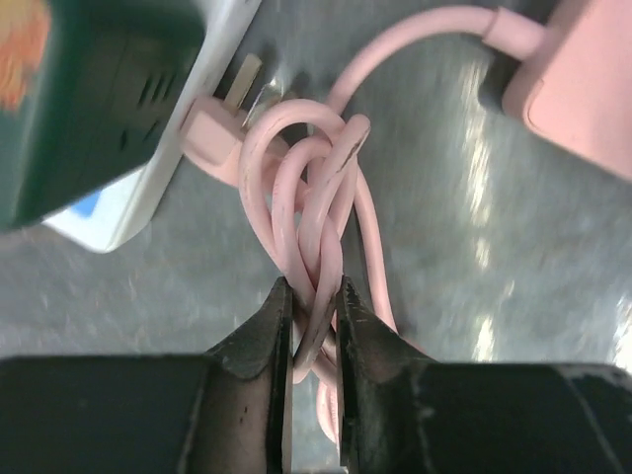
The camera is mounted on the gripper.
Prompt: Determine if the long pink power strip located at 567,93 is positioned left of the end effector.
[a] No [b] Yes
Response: a

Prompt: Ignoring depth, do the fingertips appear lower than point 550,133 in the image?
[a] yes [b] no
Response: a

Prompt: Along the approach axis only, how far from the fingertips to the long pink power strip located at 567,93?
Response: 1 inch

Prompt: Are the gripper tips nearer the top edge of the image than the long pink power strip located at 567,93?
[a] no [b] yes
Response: a

